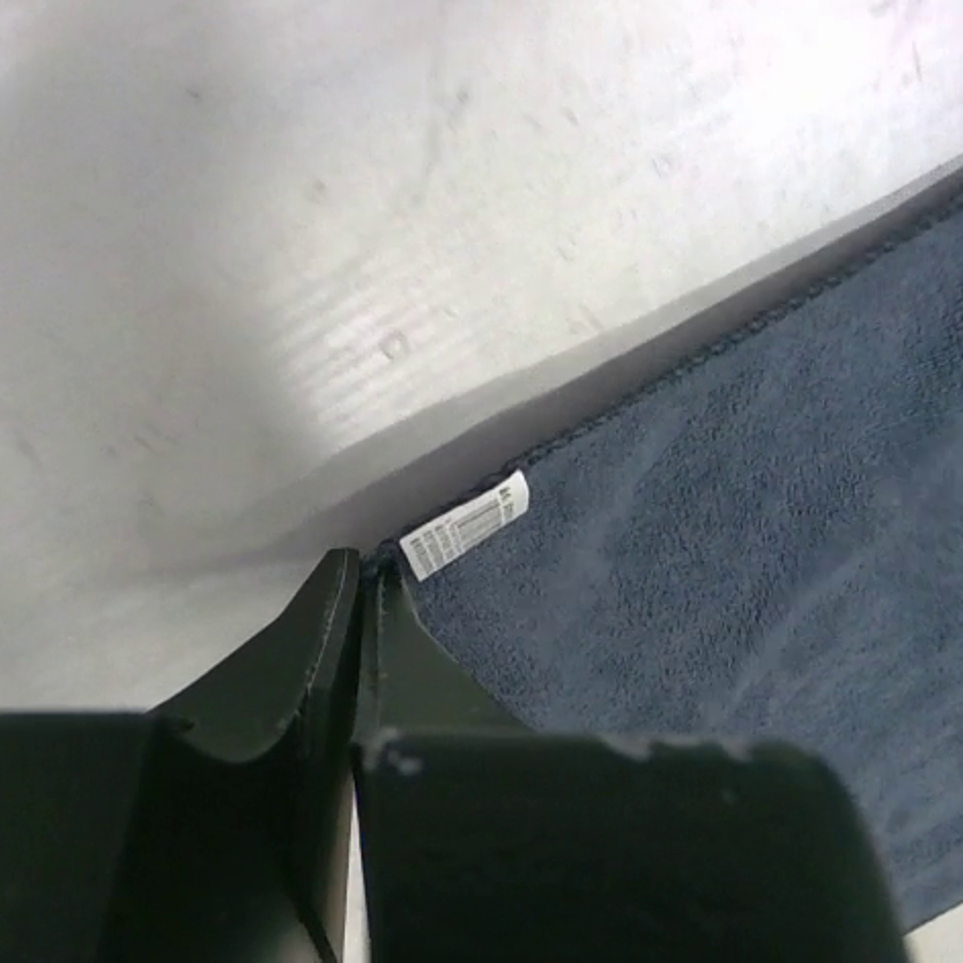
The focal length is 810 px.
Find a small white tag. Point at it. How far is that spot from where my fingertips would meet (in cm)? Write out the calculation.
Where the fingertips would meet: pixel (362, 575), depth: about 14.9 cm
Small white tag: pixel (455, 533), depth: about 15.4 cm
Ahead = object depth - fingertip depth = 15.4 - 14.9 = 0.5 cm
Right of the fingertips: about 1.8 cm
Down from the fingertips: about -0.7 cm
Straight-line distance = sqrt(ahead^2 + right^2 + down^2) = sqrt(0.5^2 + 1.8^2 + (-0.7)^2) = 2.0 cm
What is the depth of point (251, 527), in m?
0.149
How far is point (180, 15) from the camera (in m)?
0.108
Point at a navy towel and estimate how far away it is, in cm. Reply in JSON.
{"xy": [790, 545], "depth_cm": 18.3}
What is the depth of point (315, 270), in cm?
13.0
